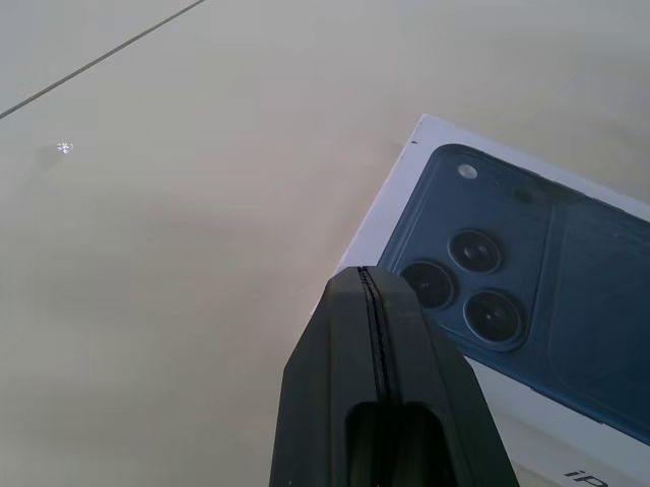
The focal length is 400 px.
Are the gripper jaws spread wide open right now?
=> No, they're closed.
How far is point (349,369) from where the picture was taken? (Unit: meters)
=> 0.062 m.
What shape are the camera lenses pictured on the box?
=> They're round.
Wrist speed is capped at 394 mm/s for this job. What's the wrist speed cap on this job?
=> 394 mm/s
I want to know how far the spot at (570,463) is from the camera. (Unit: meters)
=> 0.095 m.
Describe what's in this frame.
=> A closed black gripper points at a white phone box with a dark blue triple-camera phone pictured on it, lying on a pale, glossy surface with a thin dark line at the upper left.
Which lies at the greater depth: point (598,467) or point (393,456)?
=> Point (598,467).
